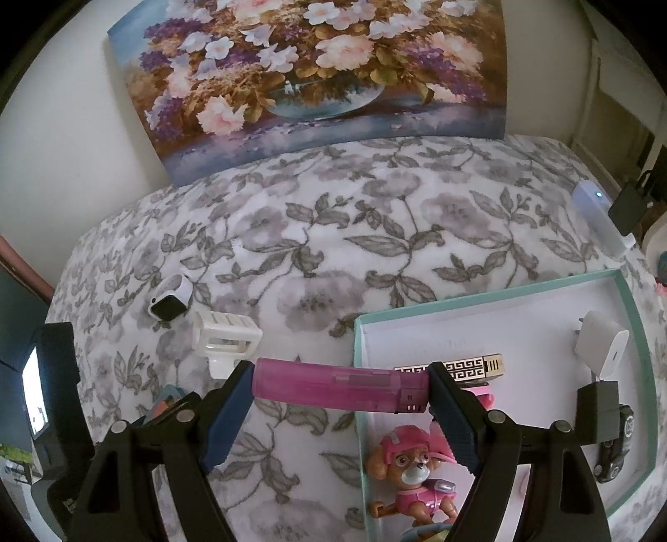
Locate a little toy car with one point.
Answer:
[613, 455]

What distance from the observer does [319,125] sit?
31.5 centimetres

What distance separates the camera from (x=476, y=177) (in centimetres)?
26.0

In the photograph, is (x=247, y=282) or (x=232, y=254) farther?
(x=232, y=254)

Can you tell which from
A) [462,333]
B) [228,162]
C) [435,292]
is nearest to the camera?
[462,333]

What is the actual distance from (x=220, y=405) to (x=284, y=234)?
0.213 metres

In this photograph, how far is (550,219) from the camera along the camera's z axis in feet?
0.705

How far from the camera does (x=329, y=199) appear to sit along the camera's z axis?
0.277 metres

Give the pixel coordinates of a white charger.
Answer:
(600, 346)

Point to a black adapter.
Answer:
[596, 411]

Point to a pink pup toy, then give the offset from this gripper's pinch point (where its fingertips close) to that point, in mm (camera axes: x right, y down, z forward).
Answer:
(410, 471), offset (39, 62, -16)

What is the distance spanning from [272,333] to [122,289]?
285 mm

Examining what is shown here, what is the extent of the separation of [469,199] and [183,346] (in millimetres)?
343

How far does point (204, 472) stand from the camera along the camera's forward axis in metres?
0.048

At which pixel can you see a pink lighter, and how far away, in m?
(337, 386), 0.101 m

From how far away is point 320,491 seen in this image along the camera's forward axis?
0.476 ft

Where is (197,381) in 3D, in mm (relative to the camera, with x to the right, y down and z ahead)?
(-129, 81, 202)

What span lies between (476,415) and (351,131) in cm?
37.7

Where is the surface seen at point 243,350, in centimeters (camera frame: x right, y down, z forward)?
(-7.8, 4.7, 19.9)

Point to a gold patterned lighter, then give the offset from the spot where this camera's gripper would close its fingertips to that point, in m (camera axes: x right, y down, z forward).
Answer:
[471,367], offset (0.087, 0.012, 0.020)

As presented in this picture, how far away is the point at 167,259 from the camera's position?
289 mm

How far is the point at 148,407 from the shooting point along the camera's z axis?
0.195 meters

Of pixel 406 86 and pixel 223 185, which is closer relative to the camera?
pixel 406 86
